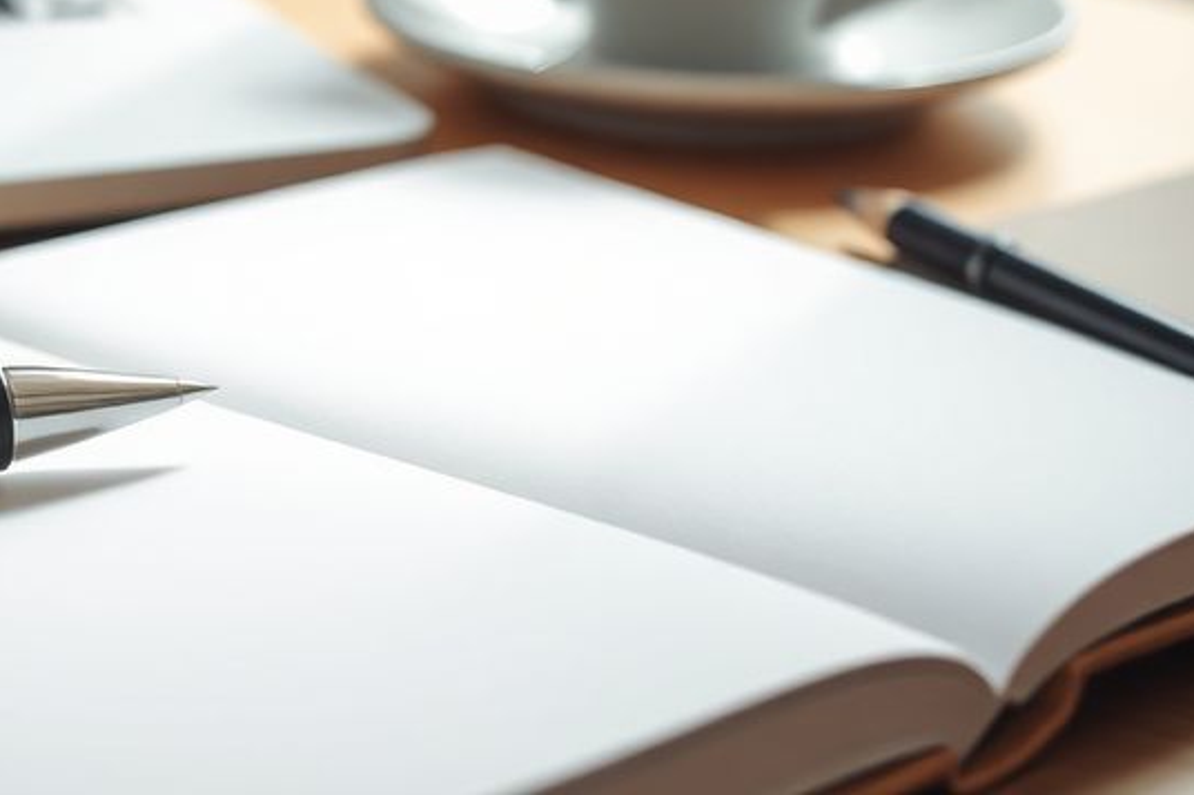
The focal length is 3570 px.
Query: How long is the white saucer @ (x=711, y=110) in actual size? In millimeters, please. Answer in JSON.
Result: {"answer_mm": 139}
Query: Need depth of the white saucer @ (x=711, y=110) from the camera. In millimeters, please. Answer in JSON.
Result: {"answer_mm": 699}
